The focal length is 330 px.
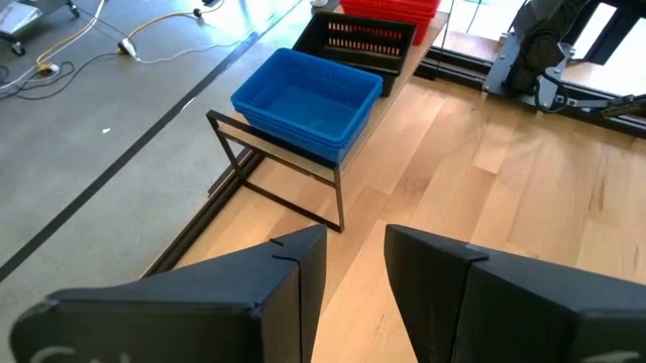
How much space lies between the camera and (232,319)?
1.44 inches

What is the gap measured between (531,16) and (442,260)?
0.680 meters

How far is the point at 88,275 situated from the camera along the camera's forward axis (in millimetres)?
1345

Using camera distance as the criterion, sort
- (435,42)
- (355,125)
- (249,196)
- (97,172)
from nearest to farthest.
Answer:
(355,125)
(249,196)
(435,42)
(97,172)

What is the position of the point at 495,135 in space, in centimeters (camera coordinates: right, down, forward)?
(32.7, -9.5, 62.9)

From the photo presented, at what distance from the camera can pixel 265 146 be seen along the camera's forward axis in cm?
45.2

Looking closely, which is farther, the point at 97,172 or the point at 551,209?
the point at 97,172

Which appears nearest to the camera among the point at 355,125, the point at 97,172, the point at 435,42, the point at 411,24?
the point at 355,125

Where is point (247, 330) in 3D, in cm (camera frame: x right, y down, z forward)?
(-0.9, 1.7, 3.7)

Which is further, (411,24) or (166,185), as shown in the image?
(166,185)

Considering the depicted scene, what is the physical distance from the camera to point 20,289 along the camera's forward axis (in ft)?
4.336

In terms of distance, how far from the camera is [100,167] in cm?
167.1

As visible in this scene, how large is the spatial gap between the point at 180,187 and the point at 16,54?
1913mm

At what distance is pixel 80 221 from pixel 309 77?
1.550m

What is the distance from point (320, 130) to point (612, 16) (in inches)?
30.34

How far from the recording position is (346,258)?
0.509 meters

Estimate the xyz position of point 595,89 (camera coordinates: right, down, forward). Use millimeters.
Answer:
(542, -193, 650)

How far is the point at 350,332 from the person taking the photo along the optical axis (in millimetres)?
448

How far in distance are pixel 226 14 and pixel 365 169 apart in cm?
241.9

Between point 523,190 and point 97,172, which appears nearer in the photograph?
point 523,190

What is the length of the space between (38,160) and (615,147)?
235.0 centimetres

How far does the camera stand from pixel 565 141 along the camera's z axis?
608 mm

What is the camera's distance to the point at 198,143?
5.687 feet
